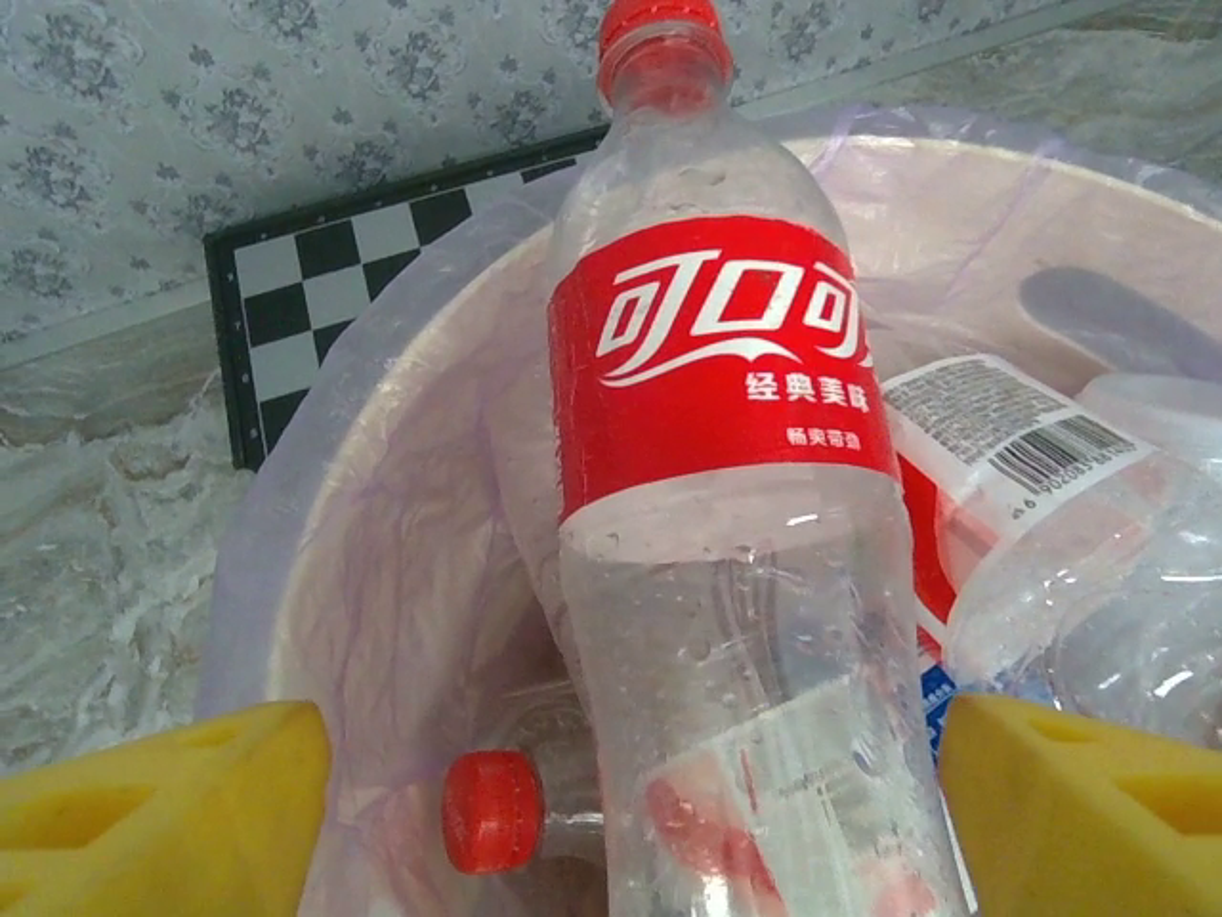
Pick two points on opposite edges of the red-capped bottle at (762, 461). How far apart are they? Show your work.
Real size ≈ 5.5 cm
Opposite edges: (561, 491), (888, 443)
Size in pixels = √((888 − 561)² + (491 − 443)²) = 331 px
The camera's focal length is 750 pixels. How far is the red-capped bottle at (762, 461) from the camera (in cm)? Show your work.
Depth = focal length × real size / size in pixels = 750 × 5.5 / 331 = 12.5 cm
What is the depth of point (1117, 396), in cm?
19.6
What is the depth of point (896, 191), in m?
0.209
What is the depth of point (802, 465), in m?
0.115
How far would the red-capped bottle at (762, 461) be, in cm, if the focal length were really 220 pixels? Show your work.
Depth = focal length × real size / size in pixels = 220 × 5.5 / 331 = 3.7 cm
